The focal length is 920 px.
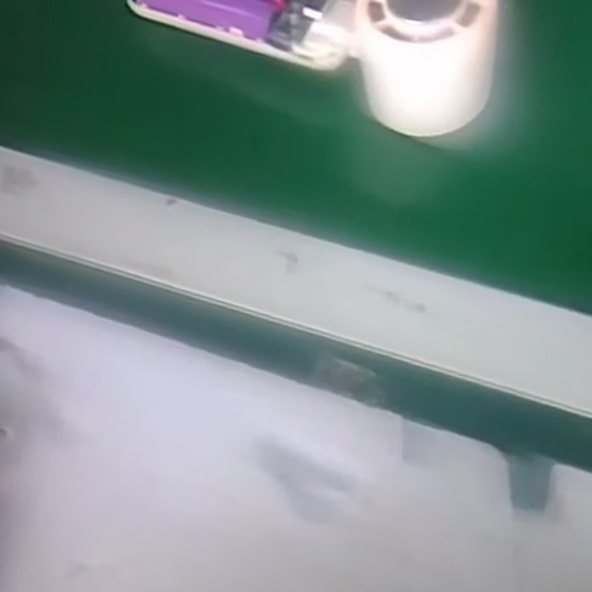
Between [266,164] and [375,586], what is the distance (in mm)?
224

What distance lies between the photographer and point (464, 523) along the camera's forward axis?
32.5cm

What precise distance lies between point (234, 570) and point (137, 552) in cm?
3.5

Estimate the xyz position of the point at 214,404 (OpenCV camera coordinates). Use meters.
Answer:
(-0.031, 0.041, 0.342)

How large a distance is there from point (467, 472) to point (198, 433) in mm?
99

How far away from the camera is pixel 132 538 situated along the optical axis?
0.32 metres

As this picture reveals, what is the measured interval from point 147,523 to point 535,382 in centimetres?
15.6

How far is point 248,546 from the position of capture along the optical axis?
322mm

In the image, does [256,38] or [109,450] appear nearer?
[109,450]

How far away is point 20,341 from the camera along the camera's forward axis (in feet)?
1.15

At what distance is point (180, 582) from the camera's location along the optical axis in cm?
31.7

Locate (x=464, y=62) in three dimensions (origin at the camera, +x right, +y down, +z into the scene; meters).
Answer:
(0.067, -0.093, 0.369)

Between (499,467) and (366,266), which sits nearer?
(499,467)

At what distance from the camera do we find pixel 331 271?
14.79 inches

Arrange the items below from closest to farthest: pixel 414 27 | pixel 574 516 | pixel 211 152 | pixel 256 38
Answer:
1. pixel 574 516
2. pixel 414 27
3. pixel 256 38
4. pixel 211 152

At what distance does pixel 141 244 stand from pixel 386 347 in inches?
4.31

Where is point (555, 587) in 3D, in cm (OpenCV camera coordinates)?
(8.8, 9.9, 31.3)

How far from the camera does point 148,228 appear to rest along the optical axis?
1.250 feet

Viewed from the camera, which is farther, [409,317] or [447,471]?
[409,317]

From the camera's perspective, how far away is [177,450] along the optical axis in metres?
0.33

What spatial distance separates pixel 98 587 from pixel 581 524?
0.17 m

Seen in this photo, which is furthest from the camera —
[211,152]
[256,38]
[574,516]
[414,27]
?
[211,152]

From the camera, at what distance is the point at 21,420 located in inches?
13.16
